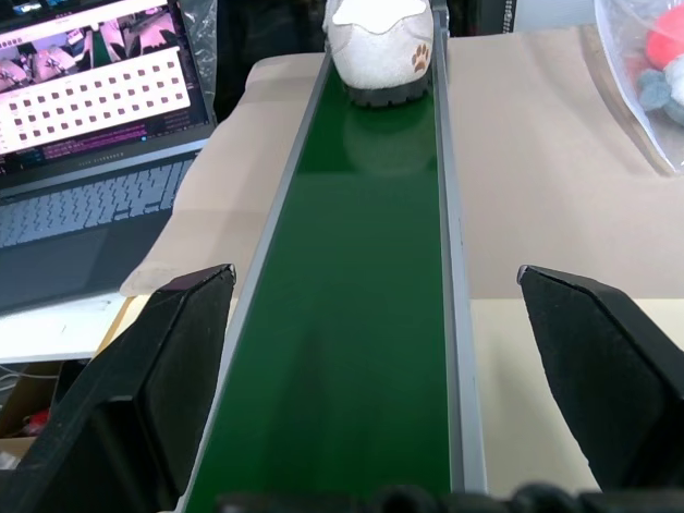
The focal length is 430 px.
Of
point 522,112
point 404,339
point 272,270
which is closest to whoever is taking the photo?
point 404,339

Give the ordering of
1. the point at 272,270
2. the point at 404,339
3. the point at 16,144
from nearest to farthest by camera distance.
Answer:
the point at 404,339
the point at 272,270
the point at 16,144

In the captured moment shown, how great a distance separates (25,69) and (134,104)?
0.452 ft

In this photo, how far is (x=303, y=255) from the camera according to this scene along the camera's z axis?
0.597ft

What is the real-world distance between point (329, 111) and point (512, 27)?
52.2cm

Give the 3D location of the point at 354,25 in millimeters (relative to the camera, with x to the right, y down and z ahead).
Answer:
(7, -137, 253)

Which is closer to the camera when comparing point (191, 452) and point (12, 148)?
point (191, 452)

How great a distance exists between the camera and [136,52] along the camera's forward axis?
527 mm

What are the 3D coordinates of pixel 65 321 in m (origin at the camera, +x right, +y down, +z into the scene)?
(-0.263, 0.062, 0.405)

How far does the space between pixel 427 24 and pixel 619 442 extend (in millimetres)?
249

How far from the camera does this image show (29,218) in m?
0.516

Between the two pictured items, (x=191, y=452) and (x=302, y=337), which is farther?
(x=302, y=337)

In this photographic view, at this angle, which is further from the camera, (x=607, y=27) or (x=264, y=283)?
(x=607, y=27)

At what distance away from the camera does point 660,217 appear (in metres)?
0.255

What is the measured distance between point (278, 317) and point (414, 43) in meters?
0.189

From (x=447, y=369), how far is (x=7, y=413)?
0.909 m

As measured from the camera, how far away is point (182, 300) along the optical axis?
7.8 centimetres

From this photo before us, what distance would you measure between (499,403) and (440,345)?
6.6 cm

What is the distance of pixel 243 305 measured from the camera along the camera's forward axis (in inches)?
6.59

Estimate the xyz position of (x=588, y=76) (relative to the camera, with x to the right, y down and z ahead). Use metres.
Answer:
(0.225, -0.164, 0.387)

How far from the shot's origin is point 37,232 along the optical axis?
19.39 inches

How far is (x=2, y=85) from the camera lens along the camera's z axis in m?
0.536

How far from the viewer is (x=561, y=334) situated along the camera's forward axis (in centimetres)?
8.7
